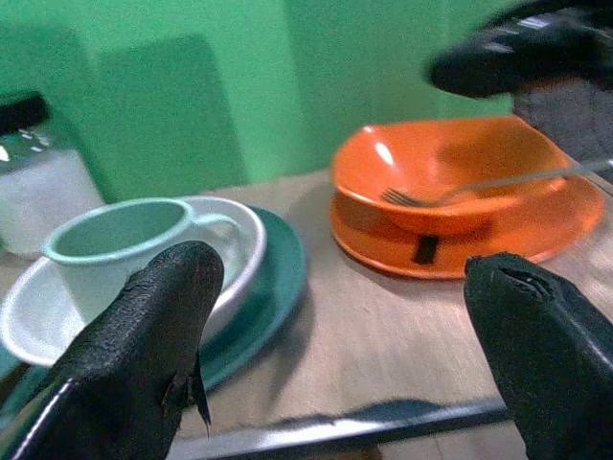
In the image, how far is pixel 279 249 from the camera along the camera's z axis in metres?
0.29

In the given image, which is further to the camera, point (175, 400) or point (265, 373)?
point (265, 373)

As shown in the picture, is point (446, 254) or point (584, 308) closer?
point (584, 308)

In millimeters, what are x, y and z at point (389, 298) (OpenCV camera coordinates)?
(55, 47, 269)

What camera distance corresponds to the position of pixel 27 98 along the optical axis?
35.1 cm

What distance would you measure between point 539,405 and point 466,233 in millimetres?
249

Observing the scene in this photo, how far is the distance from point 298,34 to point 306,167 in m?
0.14

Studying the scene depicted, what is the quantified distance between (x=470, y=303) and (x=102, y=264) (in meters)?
0.17

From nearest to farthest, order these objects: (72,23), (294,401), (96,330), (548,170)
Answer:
(96,330), (294,401), (548,170), (72,23)

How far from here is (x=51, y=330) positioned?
222 mm

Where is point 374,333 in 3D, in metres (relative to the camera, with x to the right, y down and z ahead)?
(0.041, 0.065, 0.247)

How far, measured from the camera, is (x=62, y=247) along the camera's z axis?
0.730ft

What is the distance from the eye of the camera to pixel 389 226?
32.8 cm

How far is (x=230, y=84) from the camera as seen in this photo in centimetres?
41.4

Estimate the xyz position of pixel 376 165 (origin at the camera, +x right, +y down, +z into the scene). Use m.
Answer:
(0.064, -0.061, 0.366)

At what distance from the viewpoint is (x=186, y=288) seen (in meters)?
0.08

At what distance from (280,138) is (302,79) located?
0.227ft

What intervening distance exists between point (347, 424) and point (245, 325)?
0.264 ft

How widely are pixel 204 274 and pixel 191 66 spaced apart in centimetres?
37.3

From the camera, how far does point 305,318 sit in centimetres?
26.8

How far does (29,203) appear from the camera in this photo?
1.194 ft

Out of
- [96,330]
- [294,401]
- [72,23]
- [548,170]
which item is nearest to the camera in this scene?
[96,330]
